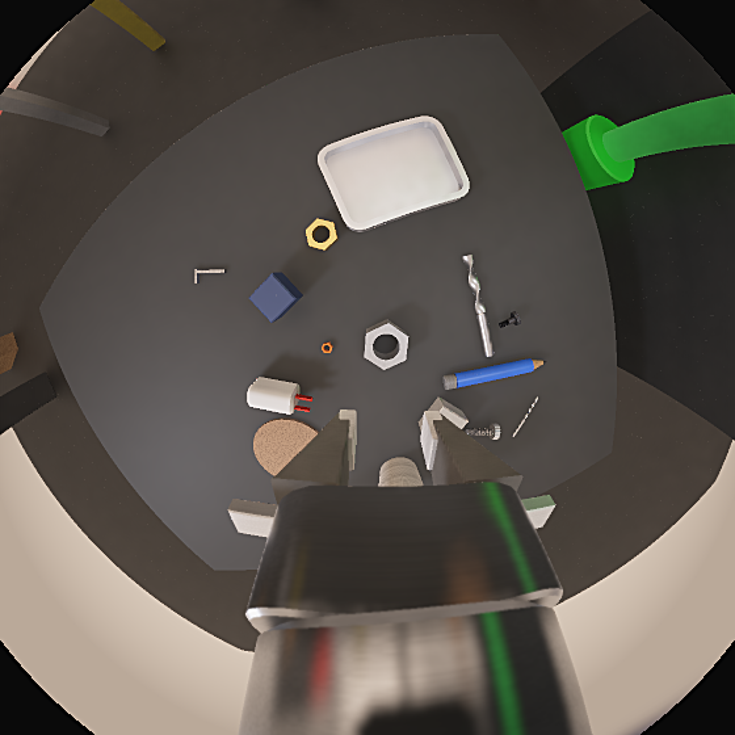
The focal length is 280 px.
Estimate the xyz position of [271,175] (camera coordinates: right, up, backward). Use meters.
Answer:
(-0.093, 0.185, -0.219)

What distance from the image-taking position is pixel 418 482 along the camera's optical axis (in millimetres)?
283

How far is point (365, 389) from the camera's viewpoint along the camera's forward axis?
0.294m

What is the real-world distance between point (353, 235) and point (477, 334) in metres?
0.155

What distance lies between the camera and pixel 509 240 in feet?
0.787

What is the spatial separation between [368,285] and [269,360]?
0.412ft

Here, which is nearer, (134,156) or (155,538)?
(134,156)

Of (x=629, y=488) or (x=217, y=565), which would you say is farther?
(x=629, y=488)

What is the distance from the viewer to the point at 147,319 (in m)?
0.265

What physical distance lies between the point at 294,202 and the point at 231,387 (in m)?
0.206

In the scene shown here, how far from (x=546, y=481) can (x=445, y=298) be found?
31.9 centimetres

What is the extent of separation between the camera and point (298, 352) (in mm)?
280

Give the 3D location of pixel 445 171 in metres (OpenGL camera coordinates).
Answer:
(0.073, 0.184, -0.216)

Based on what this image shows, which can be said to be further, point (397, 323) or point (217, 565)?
point (217, 565)

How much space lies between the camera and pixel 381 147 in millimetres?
209

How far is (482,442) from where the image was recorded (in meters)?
0.318

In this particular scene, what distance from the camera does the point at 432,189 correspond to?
223 mm
